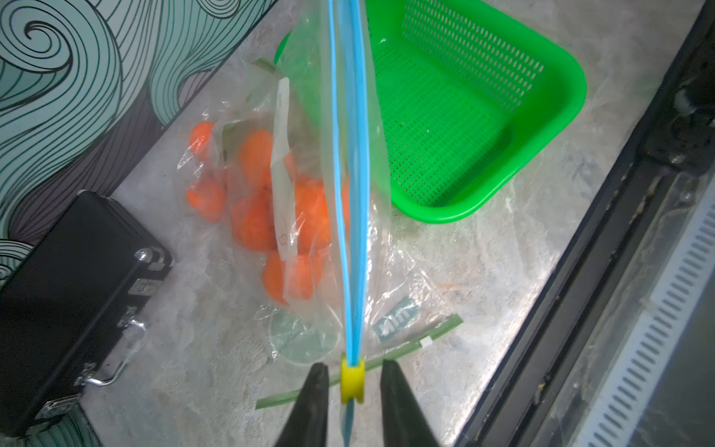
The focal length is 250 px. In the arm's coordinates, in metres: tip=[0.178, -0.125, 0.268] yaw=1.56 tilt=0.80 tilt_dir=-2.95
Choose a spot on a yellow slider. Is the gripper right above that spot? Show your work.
Yellow slider: pixel (352, 381)
Where the gripper would land: (353, 369)
Error right in the picture ≈ 0.001 m
Error up in the picture ≈ -0.002 m
Picture right, in the arm's axes = (cos(yaw), sin(yaw)) = (cos(1.56), sin(1.56)) = (0.011, 1.000)
Picture up, in the arm's axes = (-sin(yaw), cos(yaw)) = (-1.000, 0.011)
Move = error right × picture right + error up × picture up = 0.001 × (0.011, 1.000) + (-0.002) × (-1.000, 0.011) = (0.002, 0.001) m
Goal = tip + move = (0.178, -0.125) + (0.002, 0.001) = (0.180, -0.124) m
Length of the move = √(0.002² + 0.001²) = 0.002 m
Lined up (within 0.02 m)? 0.002 < 0.02, so yes
